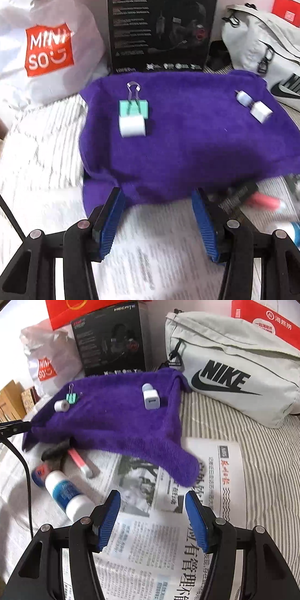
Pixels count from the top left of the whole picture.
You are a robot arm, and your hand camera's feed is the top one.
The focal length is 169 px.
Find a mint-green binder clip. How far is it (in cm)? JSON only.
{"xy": [133, 107], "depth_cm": 24.4}
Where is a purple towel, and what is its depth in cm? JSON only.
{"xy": [188, 133], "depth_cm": 23.7}
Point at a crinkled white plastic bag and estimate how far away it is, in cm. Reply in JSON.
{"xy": [43, 40], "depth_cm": 16.8}
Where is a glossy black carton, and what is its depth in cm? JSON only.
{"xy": [161, 21], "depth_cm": 25.0}
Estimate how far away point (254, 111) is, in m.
0.264
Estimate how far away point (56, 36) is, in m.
0.169
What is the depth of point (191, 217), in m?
0.172
